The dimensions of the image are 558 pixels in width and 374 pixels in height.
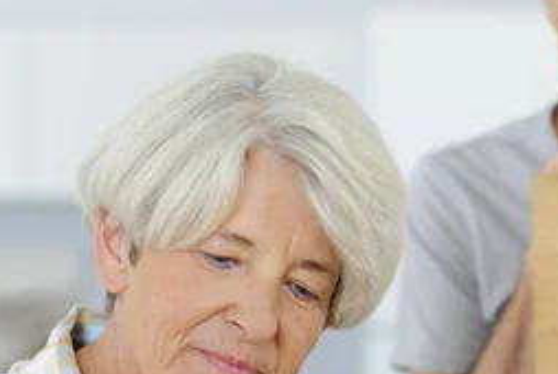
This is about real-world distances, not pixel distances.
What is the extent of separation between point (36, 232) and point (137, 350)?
3.47 m

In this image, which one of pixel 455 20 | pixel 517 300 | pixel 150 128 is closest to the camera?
pixel 150 128

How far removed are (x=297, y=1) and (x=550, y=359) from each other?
11.3 feet

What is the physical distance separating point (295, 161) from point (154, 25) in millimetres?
3589

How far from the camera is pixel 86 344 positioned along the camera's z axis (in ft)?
4.90

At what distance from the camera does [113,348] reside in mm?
1435

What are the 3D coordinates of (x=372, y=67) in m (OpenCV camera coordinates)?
(0.22, -0.28, 4.07)

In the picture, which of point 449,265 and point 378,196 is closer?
point 378,196

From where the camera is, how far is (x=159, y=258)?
138 cm

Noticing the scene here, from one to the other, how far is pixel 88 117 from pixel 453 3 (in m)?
1.14

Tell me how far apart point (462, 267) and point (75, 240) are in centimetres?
310

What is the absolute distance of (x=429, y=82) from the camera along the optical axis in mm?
4053

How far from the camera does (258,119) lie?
1.38 m

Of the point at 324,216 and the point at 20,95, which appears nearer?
the point at 324,216

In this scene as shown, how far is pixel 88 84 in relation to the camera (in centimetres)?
447

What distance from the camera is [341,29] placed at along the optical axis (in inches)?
175

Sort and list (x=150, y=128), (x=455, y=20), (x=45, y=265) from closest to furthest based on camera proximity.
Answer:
(x=150, y=128) < (x=455, y=20) < (x=45, y=265)

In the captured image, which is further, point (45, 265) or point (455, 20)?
point (45, 265)

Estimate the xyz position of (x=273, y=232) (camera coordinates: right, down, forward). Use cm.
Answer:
(0, 4, 136)

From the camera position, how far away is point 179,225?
1345 mm

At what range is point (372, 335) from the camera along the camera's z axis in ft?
13.1

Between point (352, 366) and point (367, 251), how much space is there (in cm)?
341

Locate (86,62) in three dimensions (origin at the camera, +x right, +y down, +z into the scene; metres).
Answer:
(-0.49, -0.32, 4.48)
